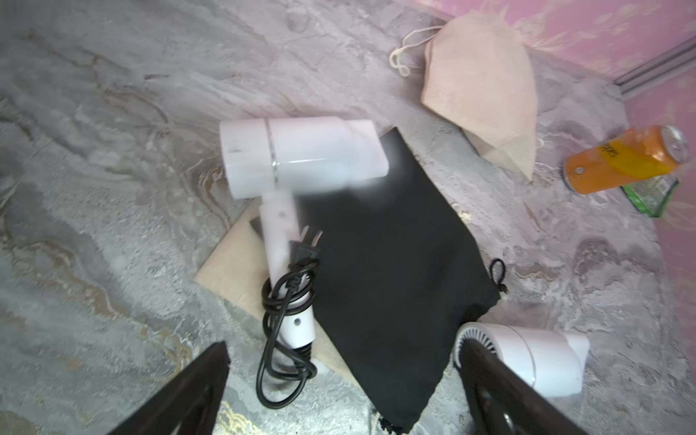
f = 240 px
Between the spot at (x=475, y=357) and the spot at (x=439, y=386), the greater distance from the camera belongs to the spot at (x=439, y=386).
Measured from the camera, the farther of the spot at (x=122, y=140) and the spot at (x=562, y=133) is the spot at (x=562, y=133).
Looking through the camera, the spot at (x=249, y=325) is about 234 millimetres away.
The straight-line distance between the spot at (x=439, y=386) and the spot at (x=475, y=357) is 243 millimetres.
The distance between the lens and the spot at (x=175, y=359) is 213 millimetres.
